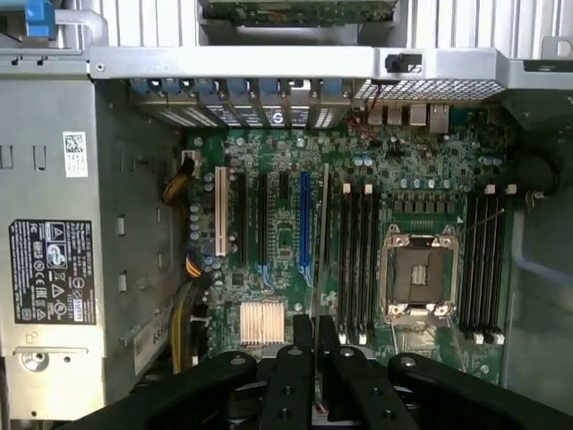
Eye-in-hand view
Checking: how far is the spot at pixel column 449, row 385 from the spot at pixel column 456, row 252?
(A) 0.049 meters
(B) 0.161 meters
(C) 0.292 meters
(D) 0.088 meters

C

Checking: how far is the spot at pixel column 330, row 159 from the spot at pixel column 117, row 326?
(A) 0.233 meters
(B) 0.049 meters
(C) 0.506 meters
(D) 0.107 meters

A

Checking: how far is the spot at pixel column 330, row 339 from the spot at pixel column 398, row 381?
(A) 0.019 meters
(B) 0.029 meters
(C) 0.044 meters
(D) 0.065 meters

B

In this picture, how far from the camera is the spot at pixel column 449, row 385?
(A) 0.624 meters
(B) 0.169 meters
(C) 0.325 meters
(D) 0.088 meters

D

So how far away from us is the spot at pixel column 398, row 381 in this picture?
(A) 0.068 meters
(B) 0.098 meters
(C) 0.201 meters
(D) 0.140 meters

B

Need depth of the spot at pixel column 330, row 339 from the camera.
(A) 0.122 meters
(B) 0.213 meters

A

